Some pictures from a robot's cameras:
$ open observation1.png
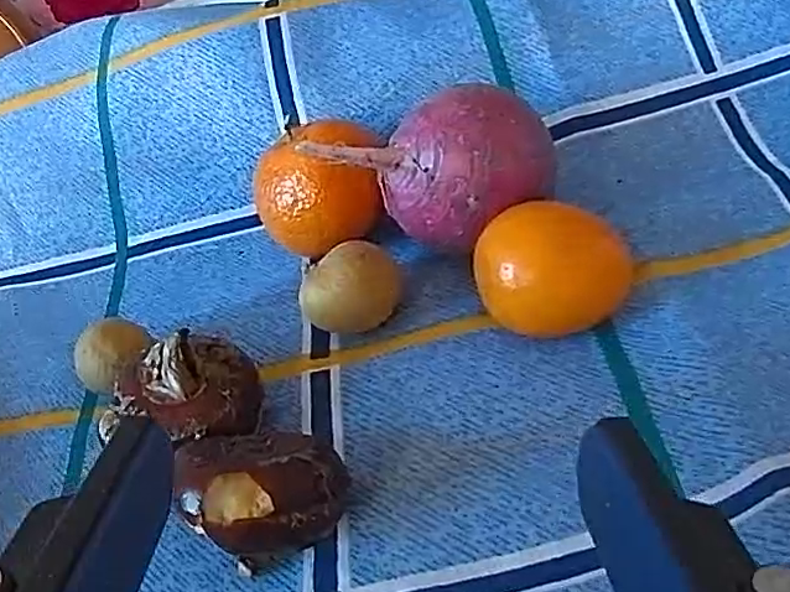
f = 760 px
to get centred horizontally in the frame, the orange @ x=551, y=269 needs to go left.
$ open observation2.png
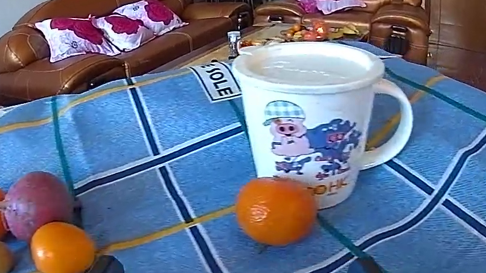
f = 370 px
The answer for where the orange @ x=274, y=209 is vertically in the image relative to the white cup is down.
